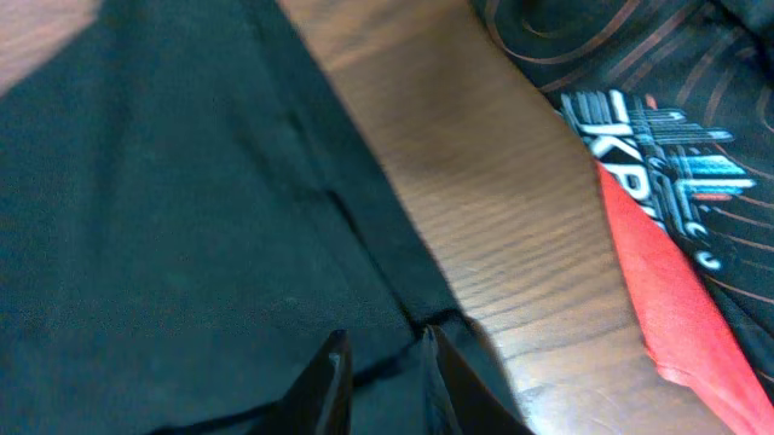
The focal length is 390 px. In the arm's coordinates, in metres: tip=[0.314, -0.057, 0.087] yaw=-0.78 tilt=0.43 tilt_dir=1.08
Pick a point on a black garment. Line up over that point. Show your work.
Black garment: at (211, 241)
Spot straight below the gripper: (409, 282)
Offset right in the picture ≈ -0.105 m
Offset up in the picture ≈ 0.019 m
Picture right, in the arm's axes = (cos(yaw), sin(yaw)) = (cos(-0.78), sin(-0.78)) = (0.711, -0.703)
Picture up, in the arm's axes = (-sin(yaw), cos(yaw)) = (0.703, 0.711)
Move = offset right × picture right + offset up × picture up = -0.105 × (0.711, -0.703) + 0.019 × (0.703, 0.711) = (-0.061, 0.087) m
Target = tip + move = (0.314, -0.057) + (-0.061, 0.087) = (0.253, 0.030) m
Length of the move = √((-0.061)² + 0.087²) = 0.106 m
Already lined up (within 0.02 m)? 0.106 ≥ 0.02, so no
